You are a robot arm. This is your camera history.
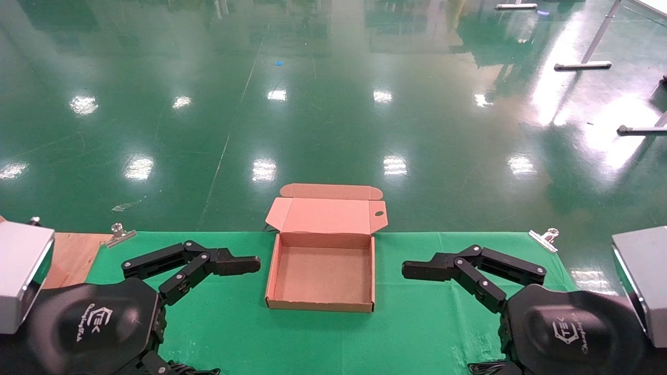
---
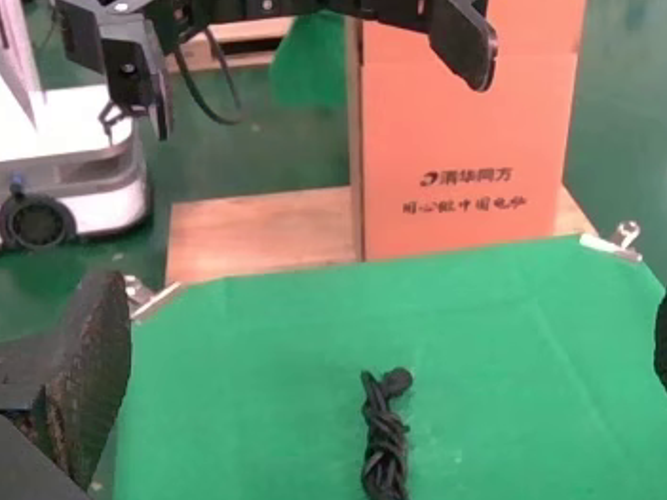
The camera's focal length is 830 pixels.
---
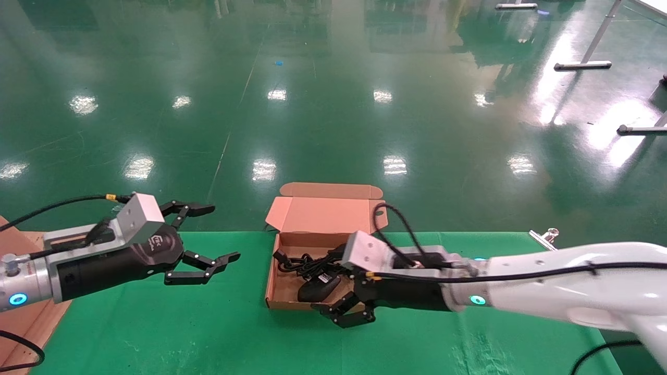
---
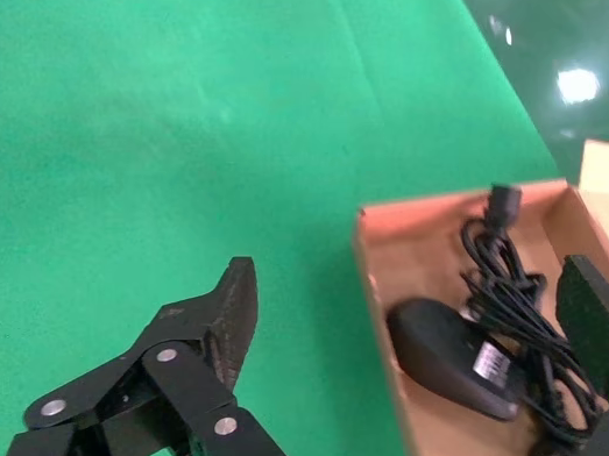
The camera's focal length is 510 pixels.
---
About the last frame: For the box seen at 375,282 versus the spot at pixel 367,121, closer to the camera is the box seen at 375,282.
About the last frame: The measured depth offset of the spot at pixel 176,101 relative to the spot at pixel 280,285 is 9.4 centimeters.
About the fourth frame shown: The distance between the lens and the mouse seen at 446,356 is 30.7 centimeters.
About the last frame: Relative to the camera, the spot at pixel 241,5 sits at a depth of 54.3 centimeters.
